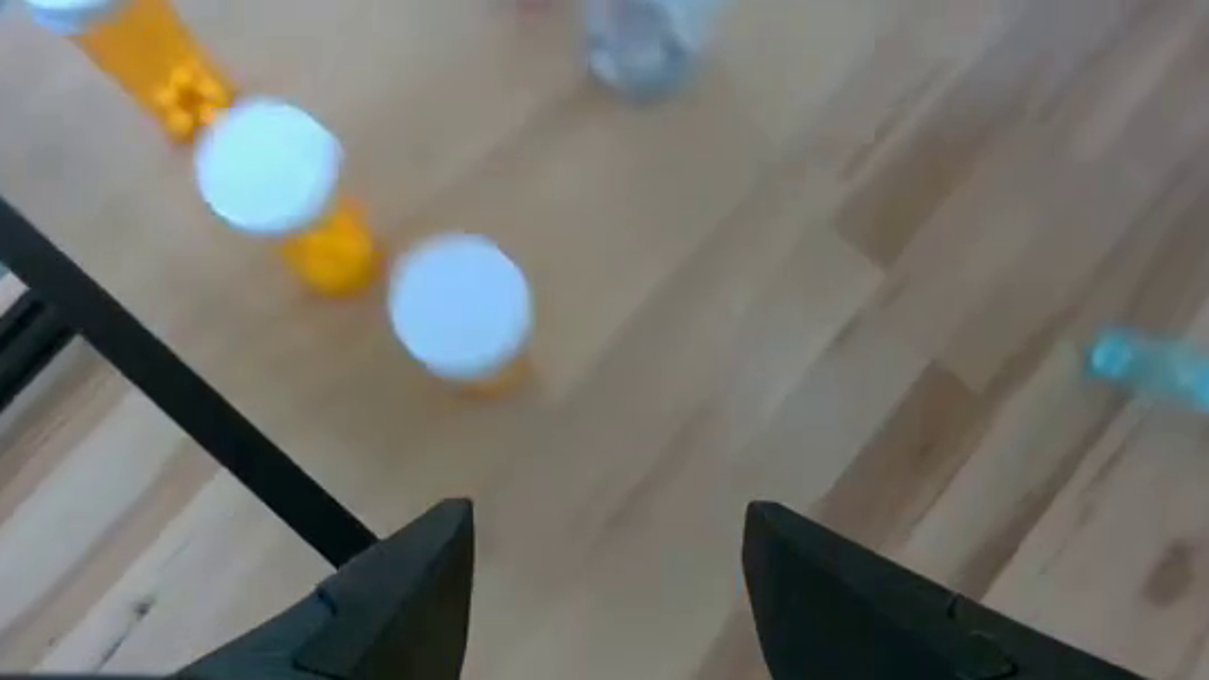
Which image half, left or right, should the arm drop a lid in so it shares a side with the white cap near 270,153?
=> Left
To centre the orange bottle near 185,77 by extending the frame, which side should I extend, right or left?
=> Left
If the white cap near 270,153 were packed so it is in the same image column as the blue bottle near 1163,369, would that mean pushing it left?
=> No
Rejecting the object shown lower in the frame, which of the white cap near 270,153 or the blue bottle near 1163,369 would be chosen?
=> The white cap
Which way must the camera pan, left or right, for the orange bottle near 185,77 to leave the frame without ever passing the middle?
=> Right
